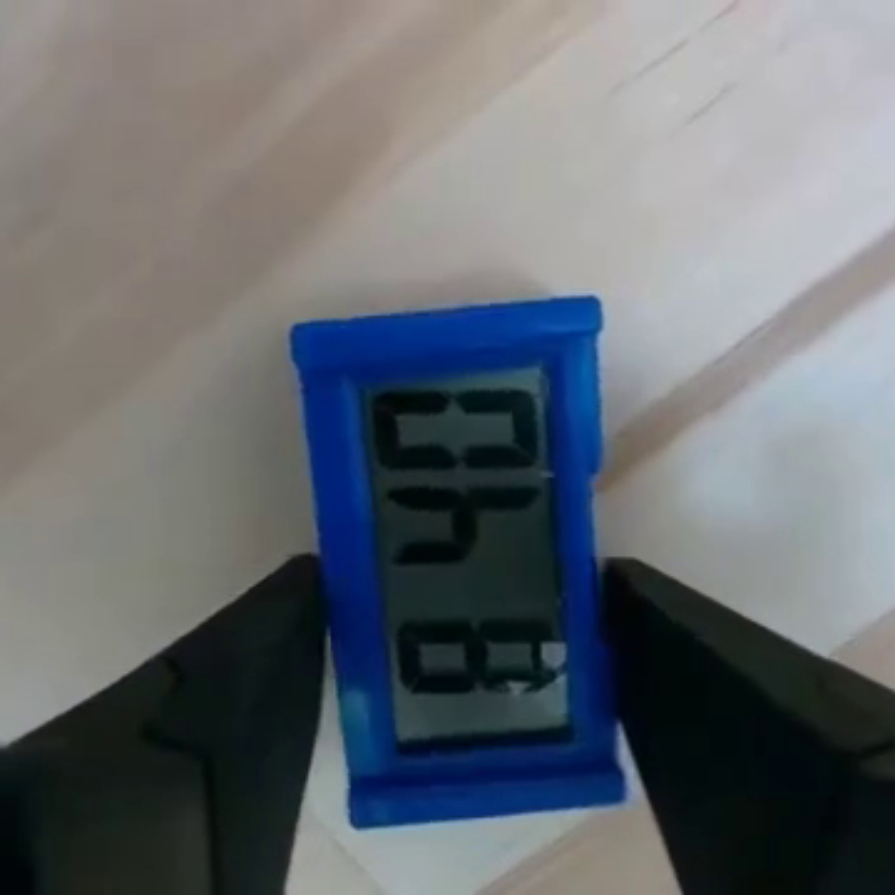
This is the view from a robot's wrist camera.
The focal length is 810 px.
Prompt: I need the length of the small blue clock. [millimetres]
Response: 61 mm

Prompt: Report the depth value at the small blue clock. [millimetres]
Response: 95 mm

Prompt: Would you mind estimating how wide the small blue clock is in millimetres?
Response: 32 mm

